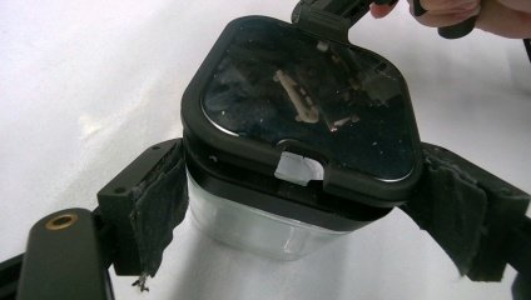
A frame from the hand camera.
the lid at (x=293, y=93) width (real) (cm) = 7.0
